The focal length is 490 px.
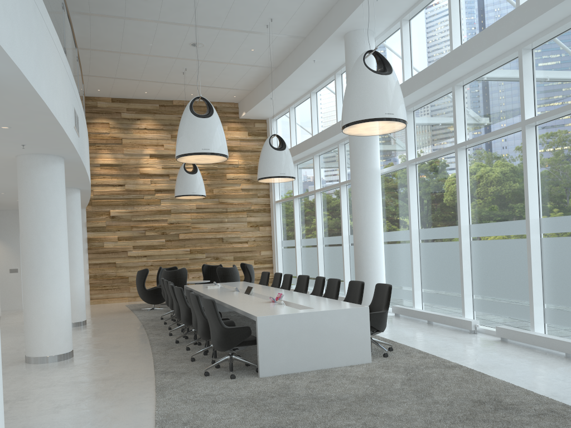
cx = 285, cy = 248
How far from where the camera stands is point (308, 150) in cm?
1406

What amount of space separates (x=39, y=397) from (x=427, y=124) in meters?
8.00

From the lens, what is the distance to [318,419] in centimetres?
437

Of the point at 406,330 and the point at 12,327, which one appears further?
the point at 12,327

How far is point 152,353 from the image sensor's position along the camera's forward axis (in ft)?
25.1

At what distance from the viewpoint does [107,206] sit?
16.1m

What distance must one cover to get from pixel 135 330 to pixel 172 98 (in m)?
9.36

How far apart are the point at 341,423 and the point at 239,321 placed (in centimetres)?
642

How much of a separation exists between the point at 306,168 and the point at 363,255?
5.56m

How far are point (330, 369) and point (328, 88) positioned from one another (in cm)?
980

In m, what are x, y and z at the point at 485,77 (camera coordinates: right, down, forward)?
(3.24, -2.77, 8.02)

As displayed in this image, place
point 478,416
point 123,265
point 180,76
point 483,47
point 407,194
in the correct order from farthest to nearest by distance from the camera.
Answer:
point 123,265
point 180,76
point 407,194
point 483,47
point 478,416

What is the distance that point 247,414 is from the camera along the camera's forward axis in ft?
15.1

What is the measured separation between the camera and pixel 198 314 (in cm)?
681

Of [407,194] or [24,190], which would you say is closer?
[24,190]

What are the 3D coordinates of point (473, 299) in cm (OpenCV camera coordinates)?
(325, 89, 857)

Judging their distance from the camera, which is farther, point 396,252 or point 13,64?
point 396,252

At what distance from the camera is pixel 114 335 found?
31.3 feet

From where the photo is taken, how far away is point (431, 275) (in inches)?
384

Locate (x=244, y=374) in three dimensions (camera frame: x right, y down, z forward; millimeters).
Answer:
(-501, 1548, 6047)

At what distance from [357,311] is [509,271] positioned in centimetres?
294

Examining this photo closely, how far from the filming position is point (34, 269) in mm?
7280

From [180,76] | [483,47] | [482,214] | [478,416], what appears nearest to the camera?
[478,416]
